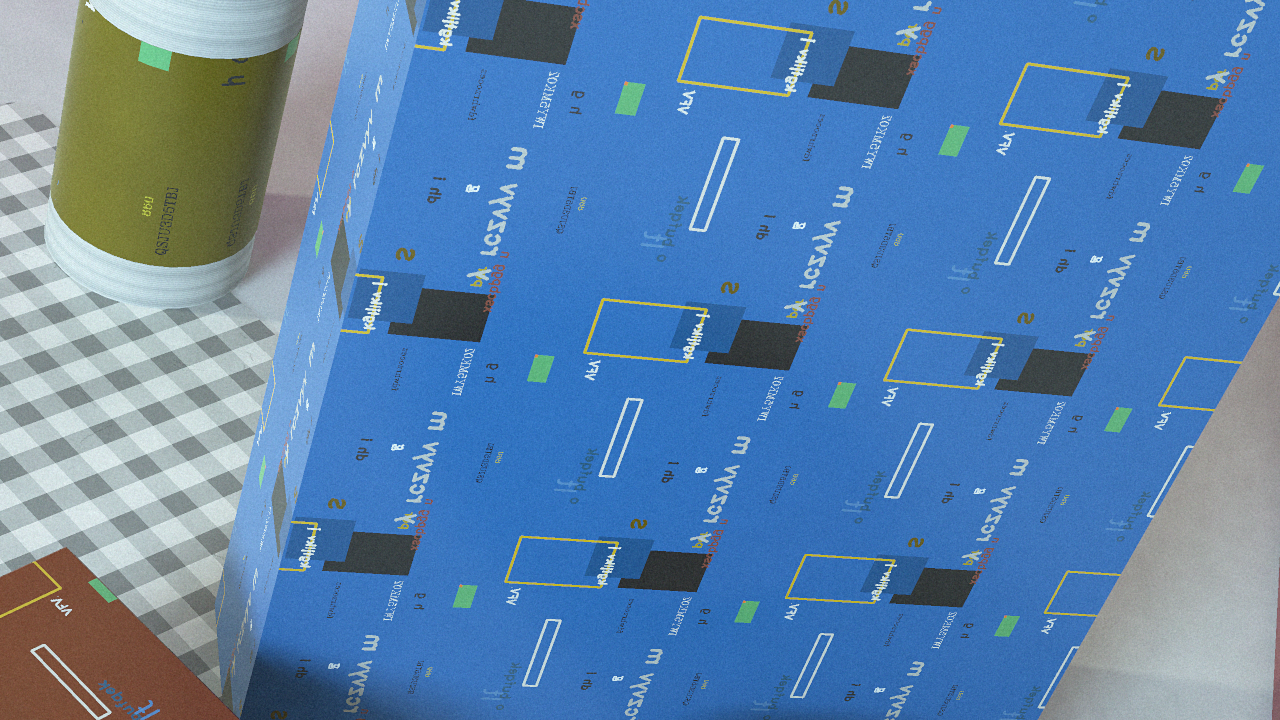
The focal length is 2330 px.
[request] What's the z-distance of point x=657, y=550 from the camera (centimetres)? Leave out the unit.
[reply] 51.3
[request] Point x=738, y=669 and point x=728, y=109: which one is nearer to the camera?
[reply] point x=728, y=109
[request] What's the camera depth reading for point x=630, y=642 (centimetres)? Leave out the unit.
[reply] 53.1
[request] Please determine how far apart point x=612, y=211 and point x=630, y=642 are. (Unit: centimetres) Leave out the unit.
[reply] 12.5
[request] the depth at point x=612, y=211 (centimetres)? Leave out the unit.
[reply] 44.7
